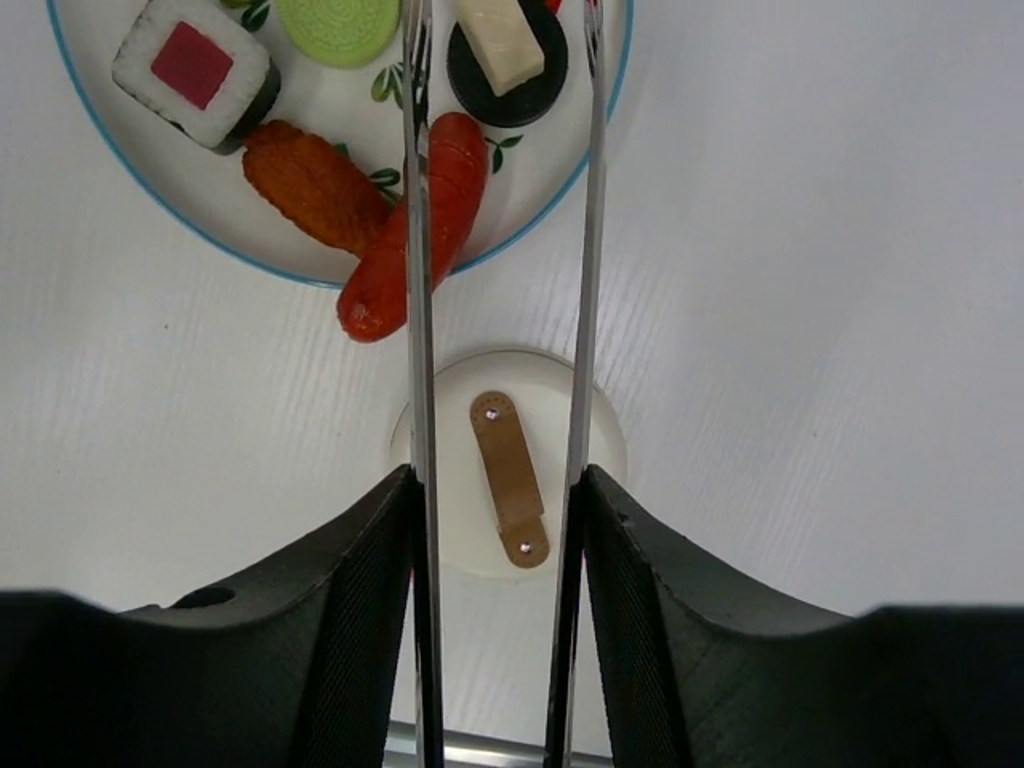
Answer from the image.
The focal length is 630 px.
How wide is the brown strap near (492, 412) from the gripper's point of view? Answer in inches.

about 0.7 in

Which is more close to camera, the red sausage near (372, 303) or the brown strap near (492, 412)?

the red sausage

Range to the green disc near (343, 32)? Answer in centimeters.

about 23.2 cm

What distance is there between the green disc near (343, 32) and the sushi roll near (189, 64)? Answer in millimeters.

about 56 mm

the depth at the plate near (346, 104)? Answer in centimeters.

about 24.2 cm

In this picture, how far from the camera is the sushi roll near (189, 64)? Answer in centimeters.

about 21.1 cm

